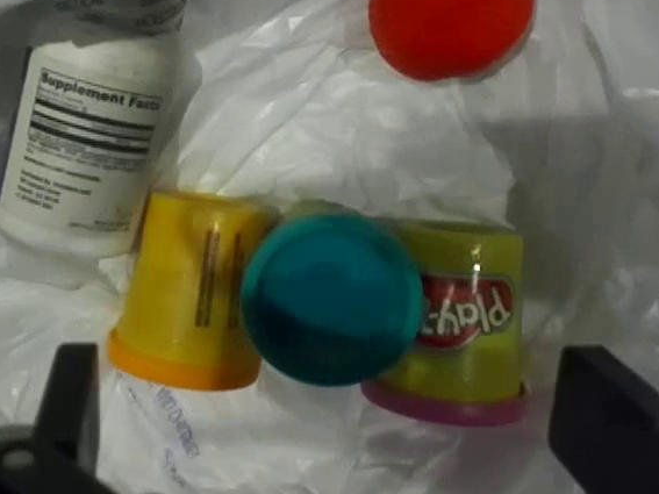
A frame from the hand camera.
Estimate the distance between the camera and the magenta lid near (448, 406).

It's about 0.26 m away.

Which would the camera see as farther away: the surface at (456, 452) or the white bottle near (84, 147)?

I think the surface at (456, 452).

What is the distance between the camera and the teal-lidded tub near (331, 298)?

That's 0.25 m.

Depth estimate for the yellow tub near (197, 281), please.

Roughly 0.26 m from the viewpoint.

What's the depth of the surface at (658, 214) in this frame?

That's 0.24 m.

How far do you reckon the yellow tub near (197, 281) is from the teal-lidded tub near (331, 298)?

Roughly 0.04 m.

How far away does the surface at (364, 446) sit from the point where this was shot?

Roughly 0.31 m.

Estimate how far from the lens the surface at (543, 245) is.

It's roughly 0.29 m from the lens.

